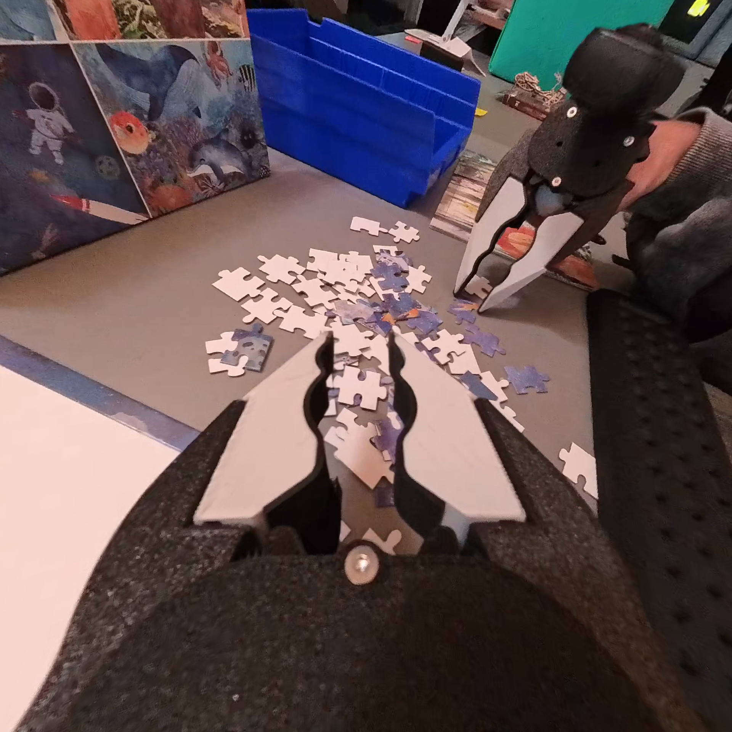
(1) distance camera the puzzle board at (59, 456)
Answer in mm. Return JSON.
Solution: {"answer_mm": 161}
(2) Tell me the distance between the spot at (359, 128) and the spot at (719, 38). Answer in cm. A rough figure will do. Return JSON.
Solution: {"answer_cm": 665}
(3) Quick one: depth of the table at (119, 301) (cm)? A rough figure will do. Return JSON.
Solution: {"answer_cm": 22}
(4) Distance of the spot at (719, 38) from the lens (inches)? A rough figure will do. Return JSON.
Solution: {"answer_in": 147}
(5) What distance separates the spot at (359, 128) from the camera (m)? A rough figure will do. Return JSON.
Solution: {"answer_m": 0.34}
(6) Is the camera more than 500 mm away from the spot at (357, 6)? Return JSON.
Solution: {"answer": true}
